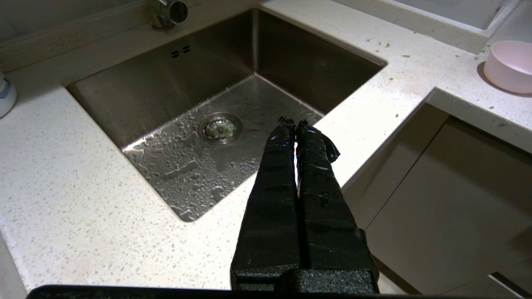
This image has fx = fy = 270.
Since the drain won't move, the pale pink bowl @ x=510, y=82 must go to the left in the image to meet it.
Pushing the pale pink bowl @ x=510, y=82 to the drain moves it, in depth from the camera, farther
